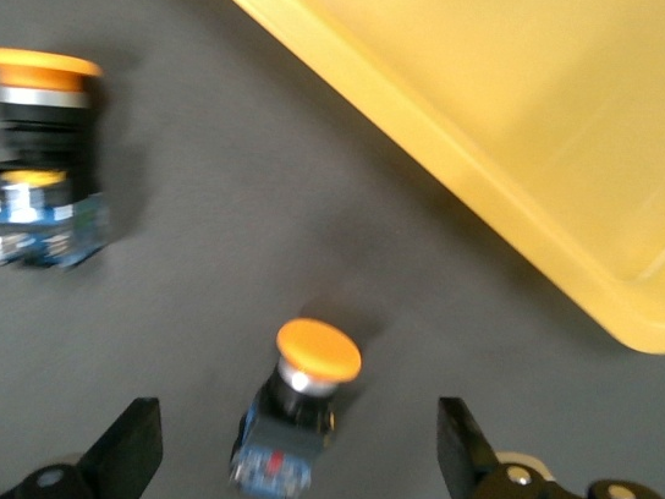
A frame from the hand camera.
Determine the additional camera distance of pixel (422, 48) over pixel (452, 423).

6.6 cm

What is the distance between the camera and pixel (205, 100)?

19.5 cm

Out of pixel (187, 470) and pixel (456, 462), which is closer in?

Pixel (456, 462)

What's the distance from my viewpoint to pixel (268, 277)?

21.6 cm

Please report the distance between the lens and pixel (193, 357).

22.2 cm

